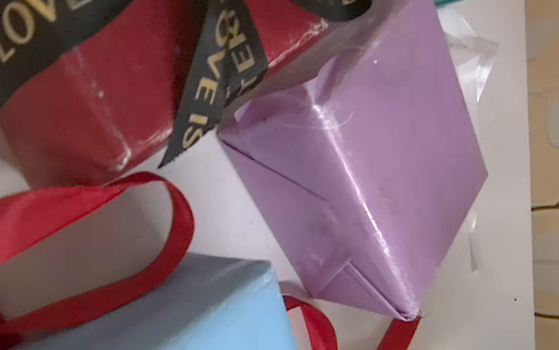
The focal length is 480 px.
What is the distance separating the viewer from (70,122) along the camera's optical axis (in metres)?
0.146

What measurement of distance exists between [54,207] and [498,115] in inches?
21.12

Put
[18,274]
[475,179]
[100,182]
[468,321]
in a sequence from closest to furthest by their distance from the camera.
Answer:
1. [100,182]
2. [18,274]
3. [475,179]
4. [468,321]

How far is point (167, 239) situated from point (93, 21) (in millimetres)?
118

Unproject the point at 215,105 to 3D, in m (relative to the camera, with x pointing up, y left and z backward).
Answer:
(0.023, 0.025, -0.179)

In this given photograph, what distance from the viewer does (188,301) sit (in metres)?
0.171

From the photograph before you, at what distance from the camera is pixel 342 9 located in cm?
22.2

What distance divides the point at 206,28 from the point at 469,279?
0.427m

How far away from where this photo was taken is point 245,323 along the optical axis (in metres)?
0.176

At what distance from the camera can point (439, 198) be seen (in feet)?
0.962

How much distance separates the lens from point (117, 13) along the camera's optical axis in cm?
15.1

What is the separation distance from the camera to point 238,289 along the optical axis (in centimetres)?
17.7

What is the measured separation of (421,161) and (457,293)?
247 millimetres

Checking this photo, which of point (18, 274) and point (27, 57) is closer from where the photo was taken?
point (27, 57)

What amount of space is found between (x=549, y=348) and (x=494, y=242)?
0.250 m

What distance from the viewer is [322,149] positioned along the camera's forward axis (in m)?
0.231

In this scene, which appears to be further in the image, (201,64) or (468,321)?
(468,321)

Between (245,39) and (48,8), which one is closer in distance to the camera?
(48,8)

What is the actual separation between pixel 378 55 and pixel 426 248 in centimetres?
10.4

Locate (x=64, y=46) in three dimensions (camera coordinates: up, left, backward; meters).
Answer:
(0.035, 0.064, -0.139)

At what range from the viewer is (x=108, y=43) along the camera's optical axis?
148 mm

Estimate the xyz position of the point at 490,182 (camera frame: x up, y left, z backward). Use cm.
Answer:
(-1.1, -22.7, -55.4)

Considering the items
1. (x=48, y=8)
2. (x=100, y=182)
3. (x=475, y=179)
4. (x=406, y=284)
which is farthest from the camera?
(x=475, y=179)
